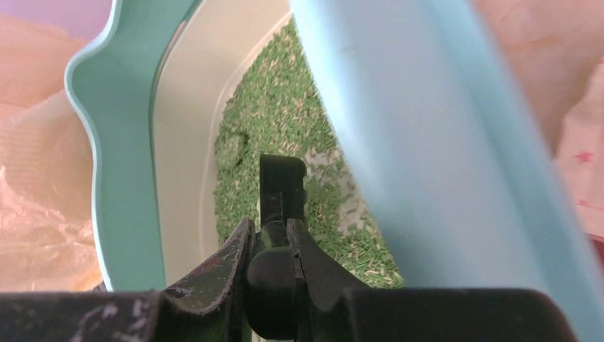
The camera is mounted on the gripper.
Depth of the spot at pixel <256, 54> from the viewer in centimeters? Reply in plain English.
Its depth is about 39.1cm.
Which of these is closer to the viewer: the spot at pixel <217, 155> or the spot at pixel <406, 32>? Reply in plain English.
The spot at pixel <406, 32> is closest.
What distance separates the spot at pixel <85, 200> from the spot at pixel <535, 85> in centimeters? Reply in plain English.
Just about 35.9cm.
What's the as-the-crow-flies distance from the spot at pixel <406, 32> to the spot at pixel <575, 286> in centimeters? Reply in plain English.
10.6cm
